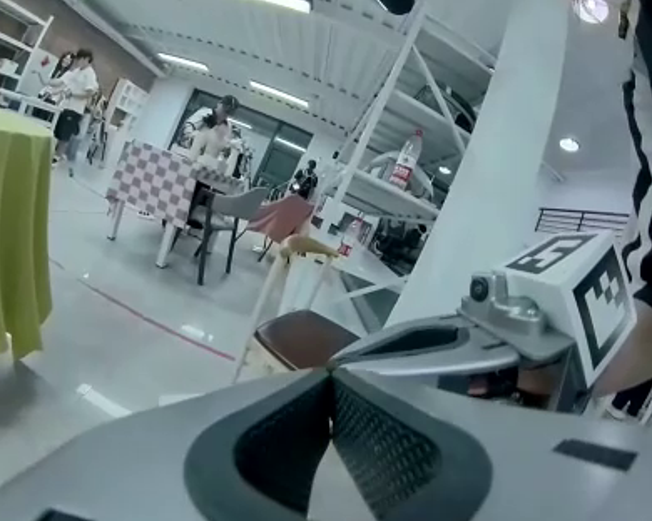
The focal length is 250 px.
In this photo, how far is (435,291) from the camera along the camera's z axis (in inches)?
38.45

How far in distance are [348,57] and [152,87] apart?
395.9cm

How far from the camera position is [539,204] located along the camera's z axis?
6311 millimetres

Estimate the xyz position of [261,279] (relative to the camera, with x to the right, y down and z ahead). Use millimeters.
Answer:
(-599, 182, 2310)

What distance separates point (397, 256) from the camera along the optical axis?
4.413 m

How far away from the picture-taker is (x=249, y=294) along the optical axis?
1894 mm

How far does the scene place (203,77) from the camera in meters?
4.049

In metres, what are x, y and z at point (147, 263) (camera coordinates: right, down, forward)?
(-1.255, 0.030, 1.567)

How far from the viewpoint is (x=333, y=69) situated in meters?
3.279

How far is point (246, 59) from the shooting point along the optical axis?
3.648 meters

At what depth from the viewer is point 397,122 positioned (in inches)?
51.60

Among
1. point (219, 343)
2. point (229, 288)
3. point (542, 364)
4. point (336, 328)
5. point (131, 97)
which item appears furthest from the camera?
point (131, 97)

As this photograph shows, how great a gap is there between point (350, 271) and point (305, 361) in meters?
0.584

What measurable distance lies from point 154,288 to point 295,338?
110.2cm

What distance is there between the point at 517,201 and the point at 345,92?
13.522 feet

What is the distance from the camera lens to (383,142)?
173.4 centimetres

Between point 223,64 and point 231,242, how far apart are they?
13.135 ft

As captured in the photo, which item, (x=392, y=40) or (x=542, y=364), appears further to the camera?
(x=392, y=40)

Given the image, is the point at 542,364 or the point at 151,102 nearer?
the point at 542,364

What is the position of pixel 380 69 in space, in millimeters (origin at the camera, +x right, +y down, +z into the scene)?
(747, -2602, 2869)

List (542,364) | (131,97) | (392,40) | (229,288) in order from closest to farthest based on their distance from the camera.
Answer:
(542,364) → (229,288) → (392,40) → (131,97)

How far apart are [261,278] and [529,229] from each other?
26.569 ft

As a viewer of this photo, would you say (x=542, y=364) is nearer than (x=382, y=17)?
Yes
